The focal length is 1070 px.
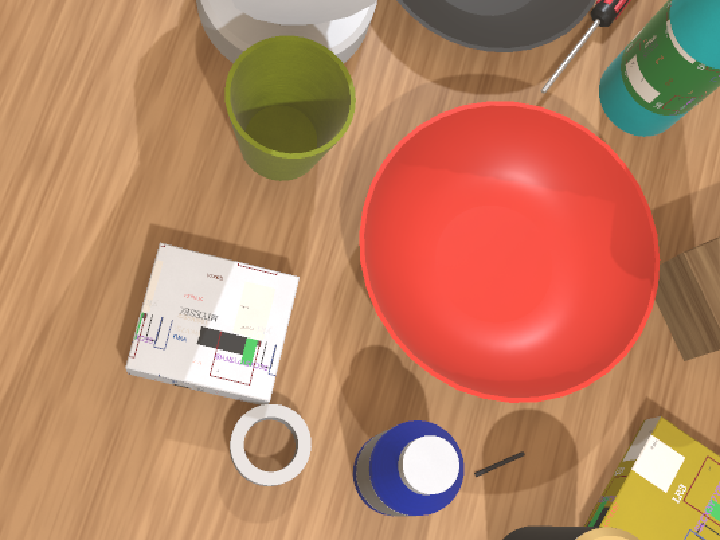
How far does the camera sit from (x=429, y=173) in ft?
2.253

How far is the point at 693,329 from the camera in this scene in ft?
2.211

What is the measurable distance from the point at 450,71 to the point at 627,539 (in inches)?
13.26

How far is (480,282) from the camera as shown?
689 mm

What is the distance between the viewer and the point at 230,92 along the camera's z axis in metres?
0.616

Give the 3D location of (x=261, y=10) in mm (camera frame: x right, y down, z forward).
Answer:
(-57, -149, 619)

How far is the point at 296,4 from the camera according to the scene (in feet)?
2.024

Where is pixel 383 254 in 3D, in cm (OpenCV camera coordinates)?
(1.5, -1.0, 66.5)

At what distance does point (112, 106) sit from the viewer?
68.3cm

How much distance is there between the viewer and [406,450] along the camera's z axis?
0.555 m

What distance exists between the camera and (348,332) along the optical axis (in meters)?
0.673

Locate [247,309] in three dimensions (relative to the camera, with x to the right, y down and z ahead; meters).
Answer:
(-0.066, 0.023, 0.638)

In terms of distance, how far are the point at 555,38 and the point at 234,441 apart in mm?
337

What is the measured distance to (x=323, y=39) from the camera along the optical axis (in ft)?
2.221
